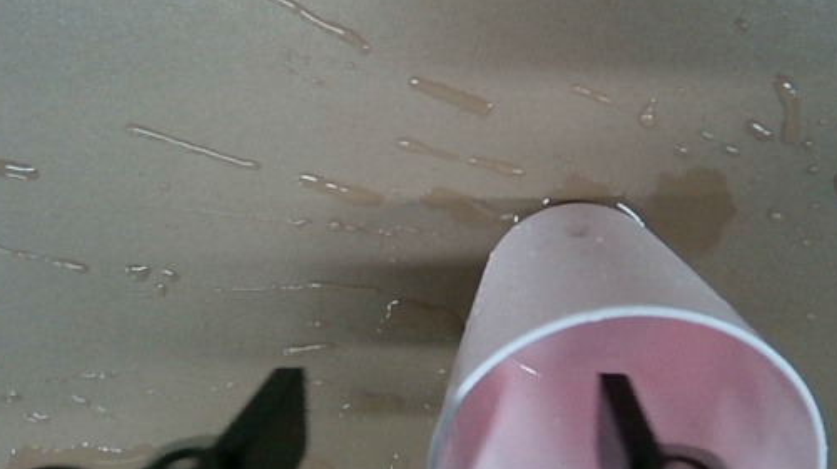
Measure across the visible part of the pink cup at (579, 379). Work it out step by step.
Physical span ~ 6.0 cm
Edges: (437, 428), (745, 324)
Apparent span = sqrt((745 - 437)**2 + (428 - 324)**2) = 325 px
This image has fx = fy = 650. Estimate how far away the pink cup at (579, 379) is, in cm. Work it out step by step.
Distance from the camera = focal length * physical span / apparent span = 650 * 6.0 / 325 = 12.0 cm
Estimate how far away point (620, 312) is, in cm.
11.7
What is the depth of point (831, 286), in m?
0.207
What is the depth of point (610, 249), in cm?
15.3
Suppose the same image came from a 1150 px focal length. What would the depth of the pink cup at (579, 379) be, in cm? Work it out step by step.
Distance from the camera = focal length * physical span / apparent span = 1150 * 6.0 / 325 = 21.2 cm
